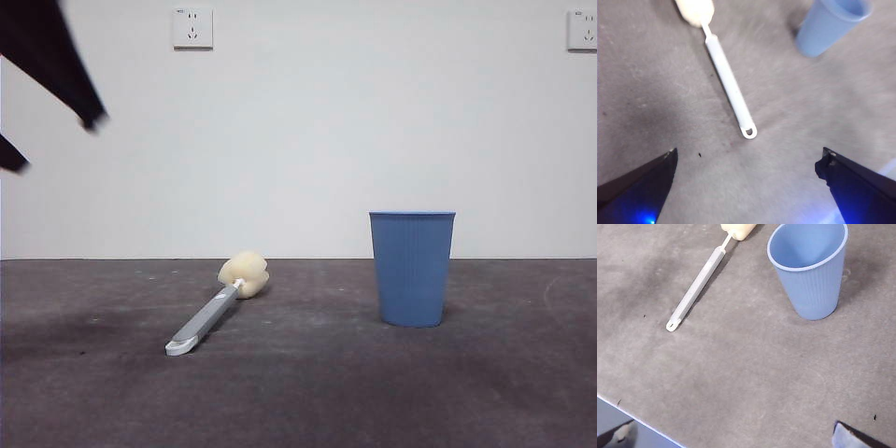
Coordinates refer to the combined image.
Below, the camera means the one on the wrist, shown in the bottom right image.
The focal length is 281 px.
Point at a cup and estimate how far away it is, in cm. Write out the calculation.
Position in the image: (810, 274)
Opposite edges: (776, 272), (843, 272)
Size in the image = 843 − 776 = 67 px
Actual size ≈ 7.4 cm
Depth = focal length × actual size ÷ size in the image = 281 × 7.4 ÷ 67 = 31.0 cm
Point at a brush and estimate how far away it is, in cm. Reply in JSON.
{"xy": [697, 286], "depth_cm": 46.5}
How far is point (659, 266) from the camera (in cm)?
53.4
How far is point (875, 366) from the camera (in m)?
0.321
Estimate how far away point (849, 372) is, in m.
0.328
